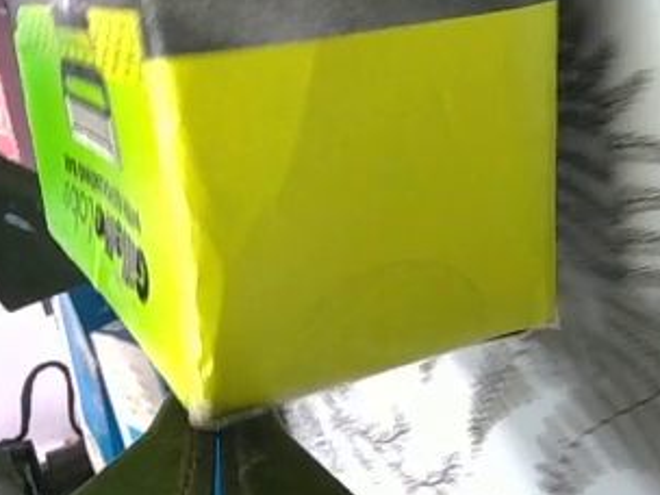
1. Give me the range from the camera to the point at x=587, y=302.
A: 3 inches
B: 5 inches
B
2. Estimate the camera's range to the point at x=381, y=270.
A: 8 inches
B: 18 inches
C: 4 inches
C
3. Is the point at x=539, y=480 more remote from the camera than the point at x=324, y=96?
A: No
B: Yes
B
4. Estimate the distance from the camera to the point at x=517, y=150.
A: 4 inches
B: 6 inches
A
